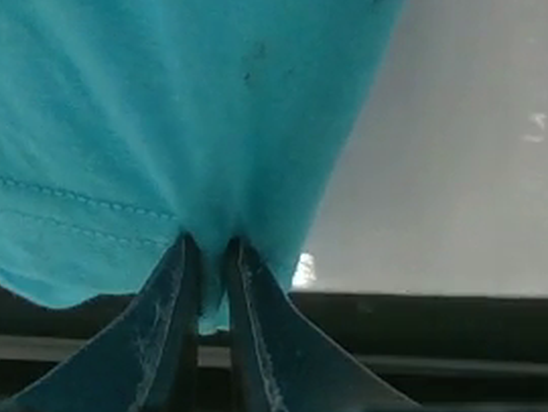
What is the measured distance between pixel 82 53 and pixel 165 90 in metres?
0.016

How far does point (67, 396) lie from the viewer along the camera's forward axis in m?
0.081

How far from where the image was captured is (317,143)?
133 mm

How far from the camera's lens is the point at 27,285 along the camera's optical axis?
16.6cm

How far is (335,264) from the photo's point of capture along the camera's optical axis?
0.151 meters

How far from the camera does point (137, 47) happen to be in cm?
12.9

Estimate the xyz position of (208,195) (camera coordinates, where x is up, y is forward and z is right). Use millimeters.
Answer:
(2, 141, -12)

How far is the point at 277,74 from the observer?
12.6 centimetres

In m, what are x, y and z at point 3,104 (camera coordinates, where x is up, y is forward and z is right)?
(0.019, 0.143, -0.050)

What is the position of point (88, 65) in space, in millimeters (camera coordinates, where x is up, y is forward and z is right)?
(24, 134, -32)

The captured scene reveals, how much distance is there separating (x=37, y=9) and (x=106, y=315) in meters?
0.056

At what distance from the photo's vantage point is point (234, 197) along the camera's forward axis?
14.0 centimetres

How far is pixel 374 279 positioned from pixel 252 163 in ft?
0.111

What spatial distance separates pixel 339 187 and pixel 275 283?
2.3 centimetres

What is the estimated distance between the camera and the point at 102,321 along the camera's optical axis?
0.105 m

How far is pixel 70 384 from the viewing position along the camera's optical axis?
0.279 ft

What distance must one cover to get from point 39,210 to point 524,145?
0.089 m

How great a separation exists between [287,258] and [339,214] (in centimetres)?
1.3
